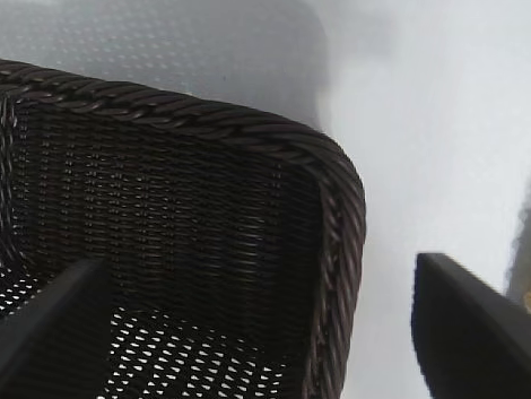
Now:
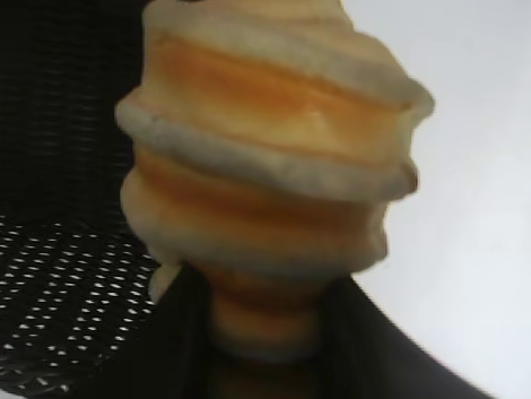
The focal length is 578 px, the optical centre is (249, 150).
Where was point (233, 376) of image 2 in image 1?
moved
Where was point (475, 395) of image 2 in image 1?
on the gripper
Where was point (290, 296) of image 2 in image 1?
moved
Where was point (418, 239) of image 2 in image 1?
hidden
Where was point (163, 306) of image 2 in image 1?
on the gripper
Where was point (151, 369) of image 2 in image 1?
on the gripper
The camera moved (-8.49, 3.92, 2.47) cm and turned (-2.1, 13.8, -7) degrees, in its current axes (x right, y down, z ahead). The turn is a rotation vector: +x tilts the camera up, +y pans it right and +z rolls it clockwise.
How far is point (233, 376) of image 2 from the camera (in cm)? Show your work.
Match in image 1: it moved, so can't triangulate
Estimated depth ≈ 9.9 cm
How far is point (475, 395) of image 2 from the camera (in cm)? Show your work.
Match in image 1: it moves with the camera, so can't triangulate
Estimated depth ≈ 7.1 cm
